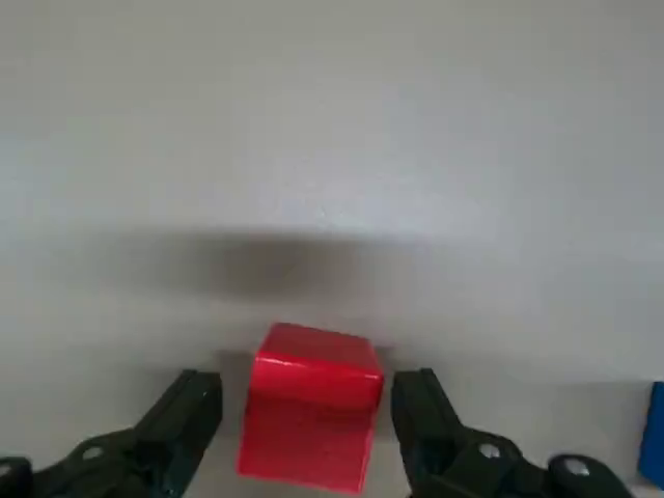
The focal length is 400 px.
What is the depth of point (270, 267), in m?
0.190
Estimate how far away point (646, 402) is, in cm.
20.1
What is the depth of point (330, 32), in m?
0.186
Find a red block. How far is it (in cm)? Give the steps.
Location: (312, 410)
Edges: (247, 396), (375, 419)
Apparent size = sqrt((375 - 247)^2 + (419 - 396)^2) = 130 px
True size ≈ 4.8 cm
Distance = focal length * true size / apparent size = 400 * 4.8 / 130 = 14.8 cm
